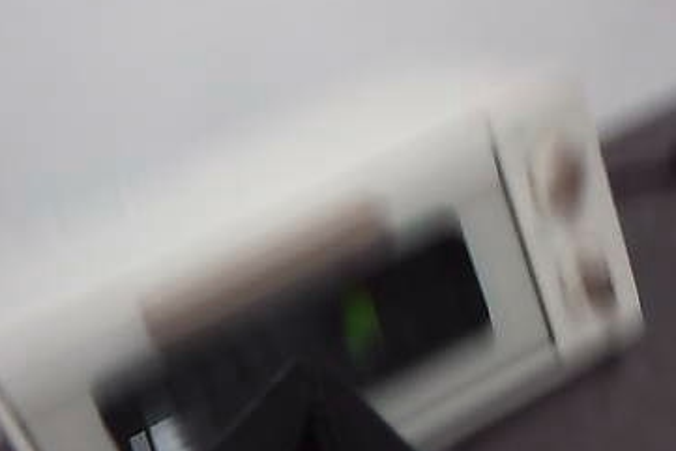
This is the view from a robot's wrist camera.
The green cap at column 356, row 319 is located 358 mm from the end effector's fingertips.
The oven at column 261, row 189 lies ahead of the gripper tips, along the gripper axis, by 347 mm.
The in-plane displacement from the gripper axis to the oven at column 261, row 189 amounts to 29 mm left and 81 mm down.
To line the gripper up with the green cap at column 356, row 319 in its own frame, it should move 25 mm right and 150 mm down.
